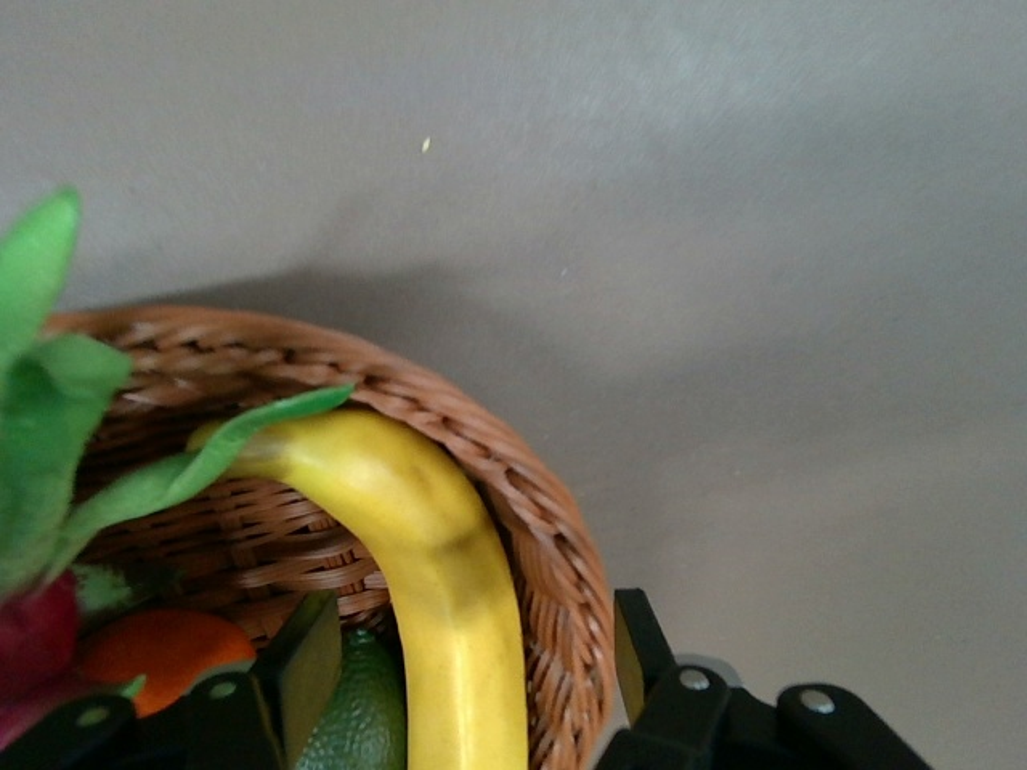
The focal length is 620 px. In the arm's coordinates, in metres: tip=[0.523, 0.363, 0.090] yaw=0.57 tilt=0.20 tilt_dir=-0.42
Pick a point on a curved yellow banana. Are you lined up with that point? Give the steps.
Curved yellow banana: pixel (442, 591)
Where the gripper would land: (469, 541)
Gap right in the picture ≈ -0.008 m
Gap up in the picture ≈ -0.015 m
Picture right, in the arm's axes = (cos(yaw), sin(yaw)) = (cos(0.57), sin(0.57)) = (0.842, 0.540)
Picture up, in the arm's axes = (-sin(yaw), cos(yaw)) = (-0.540, 0.842)
Move = gap right * picture right + gap up * picture up = -0.008 * (0.842, 0.540) + (-0.015) * (-0.540, 0.842) = (0.001, -0.017) m
Goal = tip + move = (0.523, 0.363) + (0.001, -0.017) = (0.524, 0.346) m
Distance to move = sqrt(0.001^2 + (-0.017)^2) = 0.017 m
Lined up (within 0.02 m)? 0.017 < 0.02, so yes
